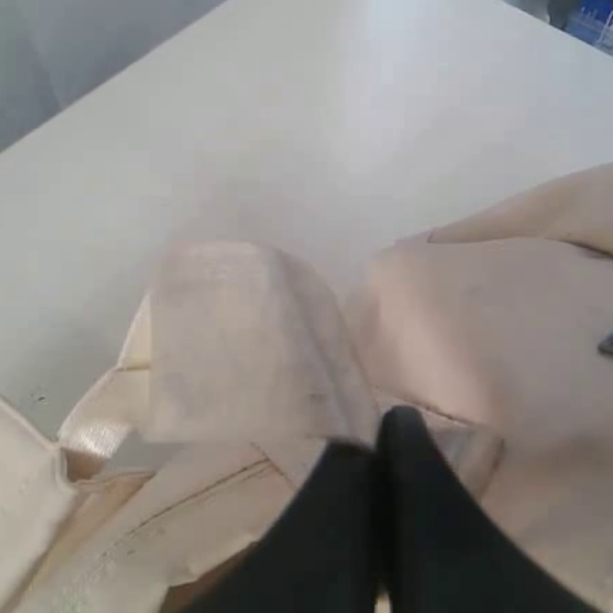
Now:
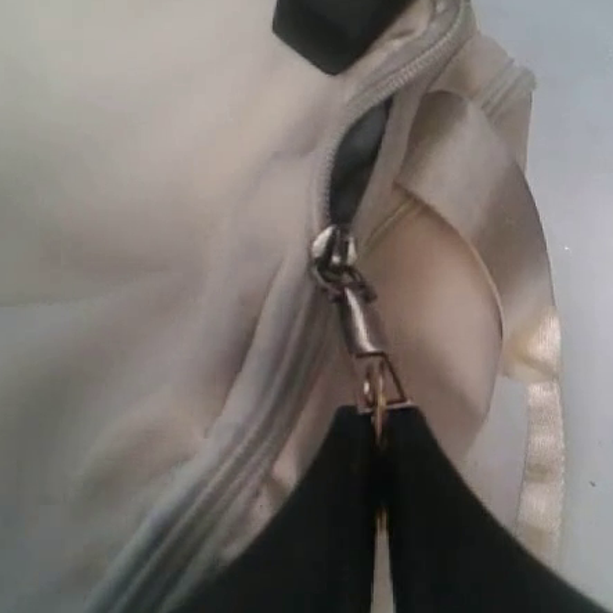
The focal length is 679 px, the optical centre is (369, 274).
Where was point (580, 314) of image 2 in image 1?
out of view
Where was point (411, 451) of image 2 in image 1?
on the gripper
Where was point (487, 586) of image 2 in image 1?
on the gripper
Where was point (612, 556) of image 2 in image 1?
out of view
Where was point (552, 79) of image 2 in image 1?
out of view
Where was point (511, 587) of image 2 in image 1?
on the gripper
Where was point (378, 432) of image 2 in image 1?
on the gripper
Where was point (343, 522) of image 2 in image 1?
on the gripper
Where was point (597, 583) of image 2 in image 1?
out of view
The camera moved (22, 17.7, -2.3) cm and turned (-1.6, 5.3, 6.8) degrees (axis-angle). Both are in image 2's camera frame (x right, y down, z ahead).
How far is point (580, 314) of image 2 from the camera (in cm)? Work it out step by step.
Same point in image 1: out of view, so can't triangulate
Estimated depth ~ 33.5 cm
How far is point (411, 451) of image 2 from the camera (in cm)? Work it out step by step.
Same point in image 1: it moves with the camera, so can't triangulate
Estimated depth ~ 9.7 cm
